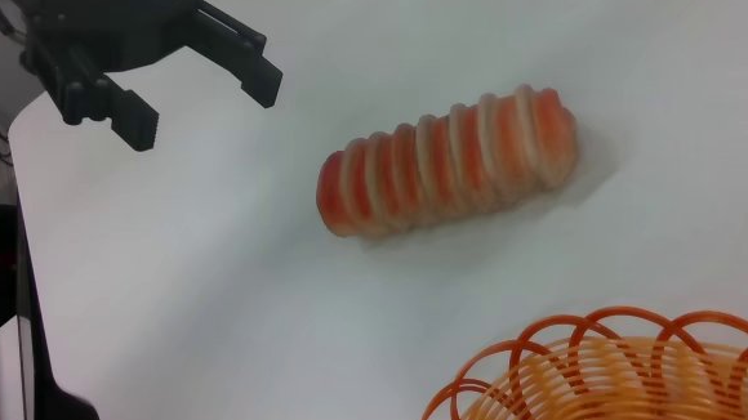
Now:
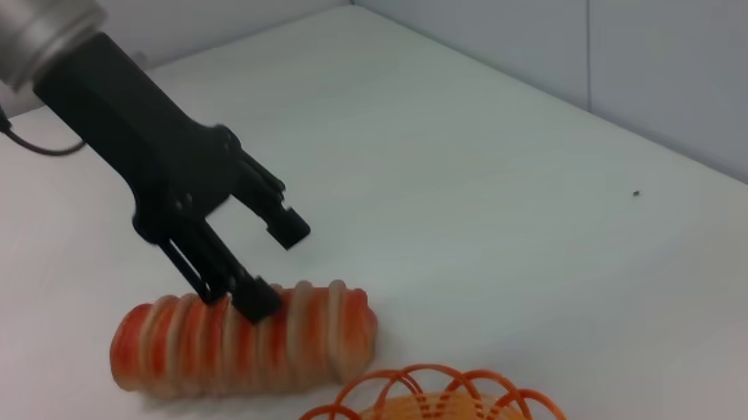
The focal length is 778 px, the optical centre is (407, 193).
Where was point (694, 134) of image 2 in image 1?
out of view
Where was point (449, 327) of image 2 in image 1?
[655, 109]
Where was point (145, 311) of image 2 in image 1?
[338, 159]
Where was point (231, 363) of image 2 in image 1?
[433, 194]
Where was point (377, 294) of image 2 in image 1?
[565, 91]
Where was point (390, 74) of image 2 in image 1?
out of view
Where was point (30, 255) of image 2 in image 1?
[220, 127]
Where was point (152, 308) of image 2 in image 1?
[345, 155]
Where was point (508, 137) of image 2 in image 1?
out of view
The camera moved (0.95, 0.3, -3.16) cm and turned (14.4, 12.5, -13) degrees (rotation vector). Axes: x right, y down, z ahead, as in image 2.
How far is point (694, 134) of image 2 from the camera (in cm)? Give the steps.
Same point in image 1: out of view, so can't triangulate
Estimated depth ≈ 58.5 cm
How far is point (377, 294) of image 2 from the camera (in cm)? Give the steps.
Same point in image 1: (565, 91)
Lens distortion: small
Without the rotation = (565, 91) rotated by (-14.4, -12.5, 13) degrees = (390, 305)
Parallax in x = 390 − 377 = 13 px
Pixels from centre = 390 − 407 = -17 px
Depth = (focal length × move right − pixels from centre × move ahead) ÷ parallax = (778 × 0.95 − (-17) × (-3.16)) ÷ 13 = (739.1 − 53.72) ÷ 13 = 685.38 ÷ 13 = 52.7 cm
